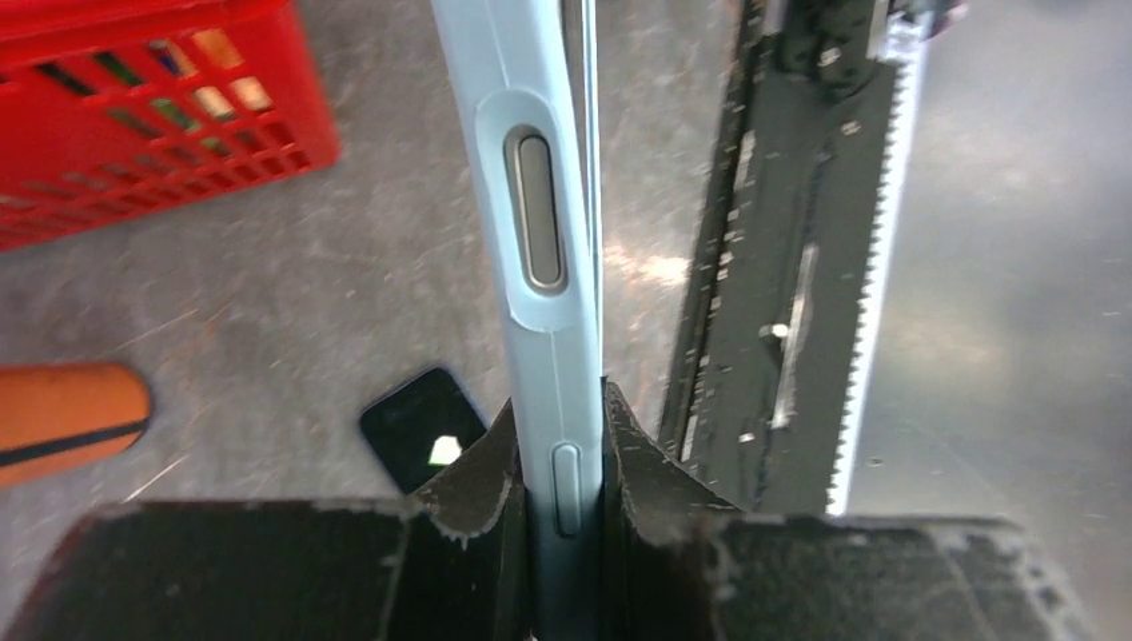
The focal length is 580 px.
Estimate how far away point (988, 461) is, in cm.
43.9
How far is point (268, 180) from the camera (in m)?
0.350
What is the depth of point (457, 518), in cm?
6.8
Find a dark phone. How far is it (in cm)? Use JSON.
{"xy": [426, 414], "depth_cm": 36.8}
